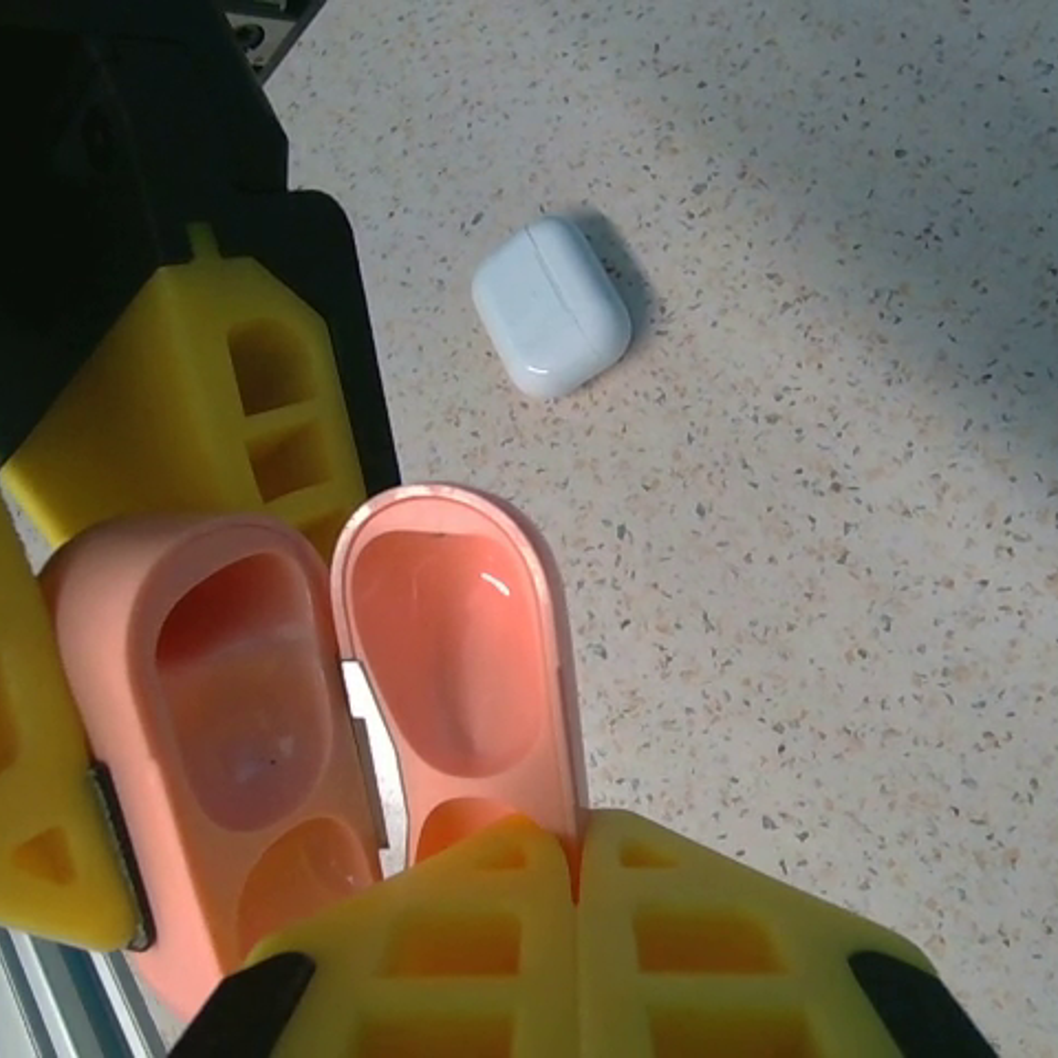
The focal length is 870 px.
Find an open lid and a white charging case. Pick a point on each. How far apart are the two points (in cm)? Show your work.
Open lid: at (463, 664), depth ≈ 8.6 cm
White charging case: at (552, 305), depth ≈ 27.8 cm
Difference across the image ≈ 8.8 cm
Depth difference = 27.8 - 8.6 = 19.2 cm
Straight-line distance = √(difference across the image² + depth difference²) = √(8.8² + 19.2²) = 21.1 cm
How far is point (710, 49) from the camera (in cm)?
29.5
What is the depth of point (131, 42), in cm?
8.1
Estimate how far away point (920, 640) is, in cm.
23.5
